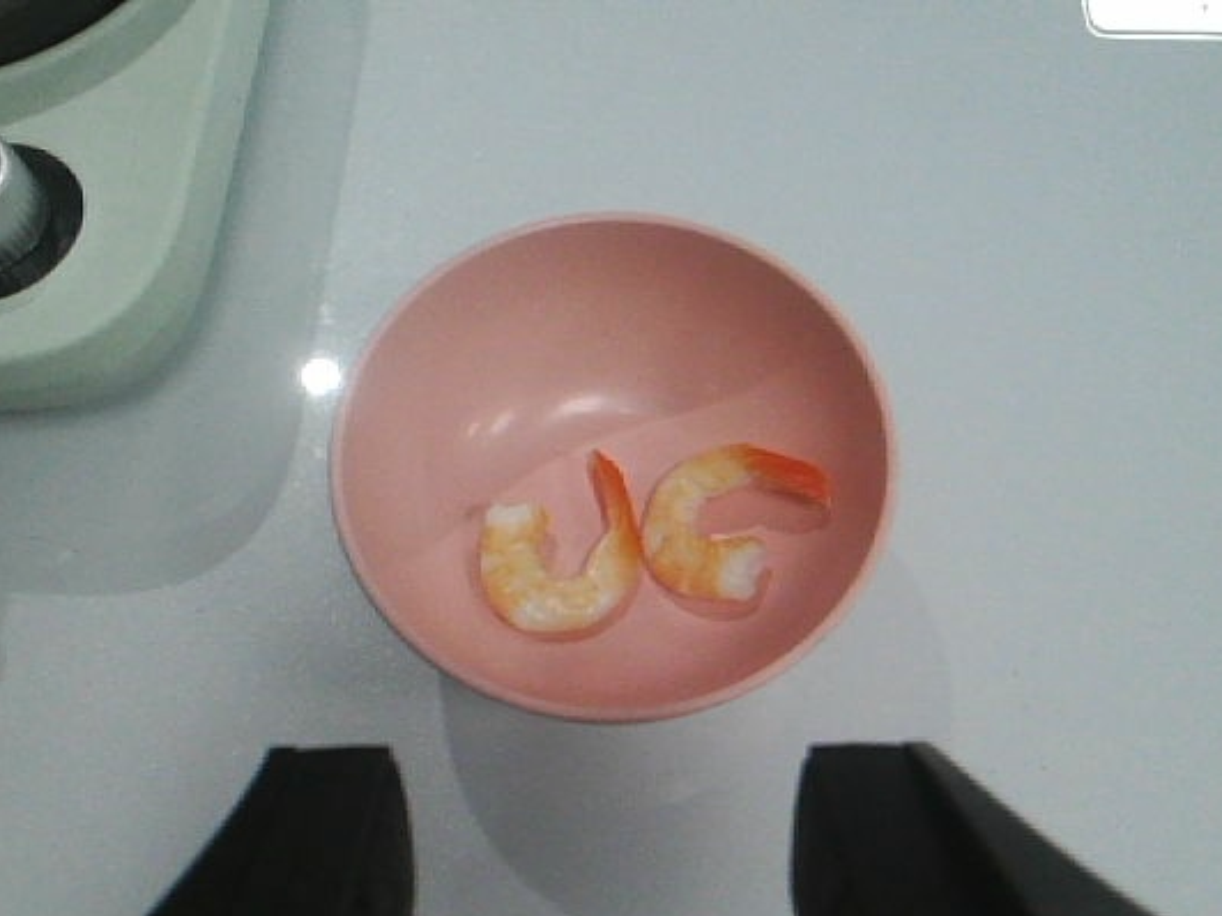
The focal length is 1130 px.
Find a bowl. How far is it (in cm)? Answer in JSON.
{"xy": [645, 339], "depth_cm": 32.4}
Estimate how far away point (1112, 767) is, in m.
0.299
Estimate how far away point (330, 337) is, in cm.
35.9
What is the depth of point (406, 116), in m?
0.393
